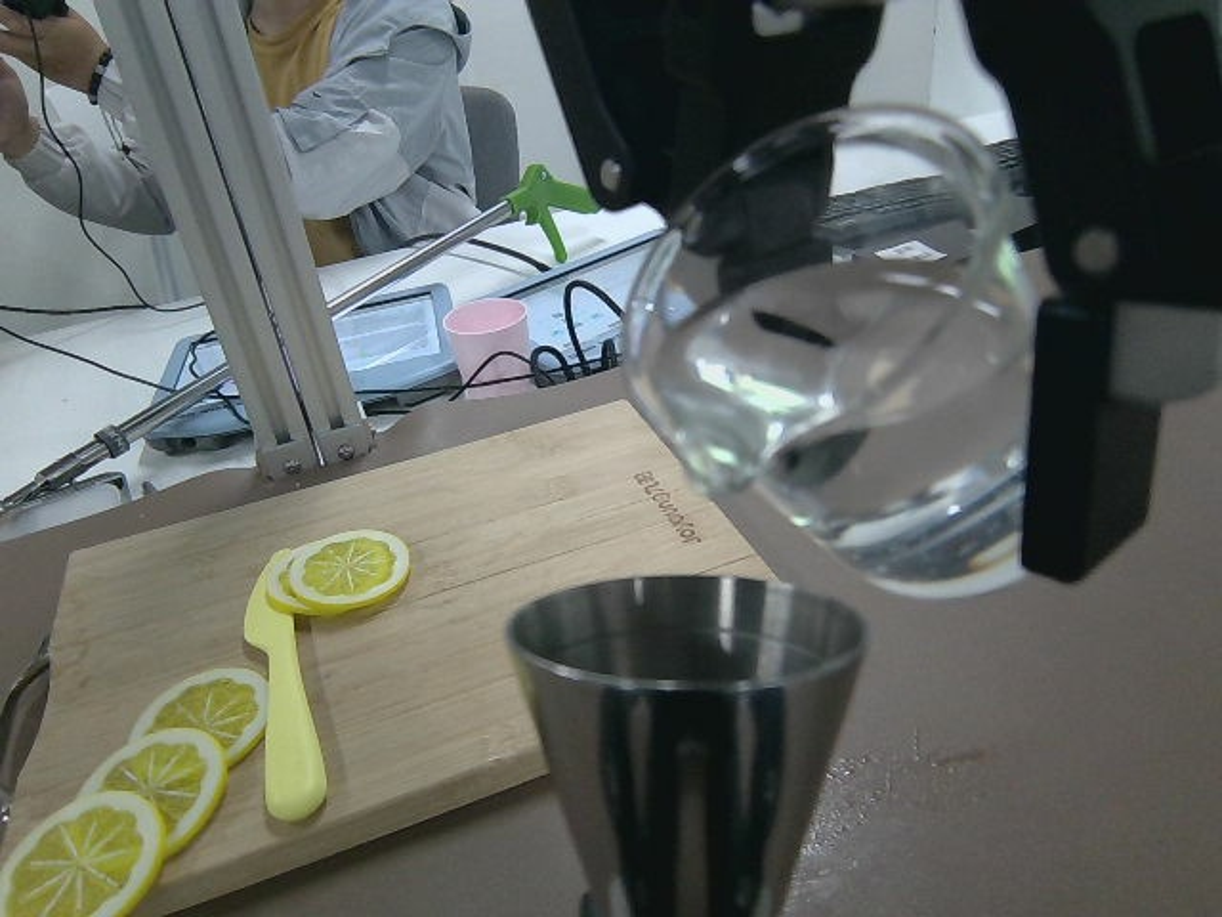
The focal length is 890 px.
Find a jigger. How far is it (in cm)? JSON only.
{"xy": [690, 696], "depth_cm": 9.4}
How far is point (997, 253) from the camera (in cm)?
11.1
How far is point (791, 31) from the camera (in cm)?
12.0
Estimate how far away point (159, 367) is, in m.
0.976
